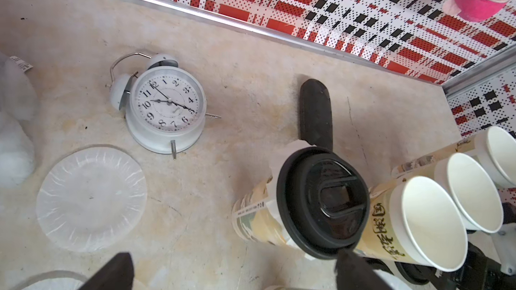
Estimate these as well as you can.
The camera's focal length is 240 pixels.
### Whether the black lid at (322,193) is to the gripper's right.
Yes.

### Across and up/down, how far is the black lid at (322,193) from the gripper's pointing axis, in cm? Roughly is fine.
It's 7cm right and 5cm down in the gripper's frame.

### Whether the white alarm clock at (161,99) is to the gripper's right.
No.

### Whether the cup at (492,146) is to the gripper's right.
Yes.

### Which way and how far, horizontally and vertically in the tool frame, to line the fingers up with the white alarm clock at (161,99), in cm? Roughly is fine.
Go 10cm left and 3cm down.

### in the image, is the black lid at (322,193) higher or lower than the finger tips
The black lid at (322,193) is higher in the image.

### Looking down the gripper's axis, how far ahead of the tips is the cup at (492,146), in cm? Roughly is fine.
24cm along the approach axis.

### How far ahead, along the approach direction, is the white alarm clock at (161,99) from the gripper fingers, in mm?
That'd be 259mm.

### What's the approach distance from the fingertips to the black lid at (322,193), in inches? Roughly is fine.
Around 4in forward.

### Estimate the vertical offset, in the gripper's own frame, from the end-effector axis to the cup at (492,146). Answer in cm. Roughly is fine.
In the gripper's own frame, the vertical correction needed to align with the cup at (492,146) is 9cm down.

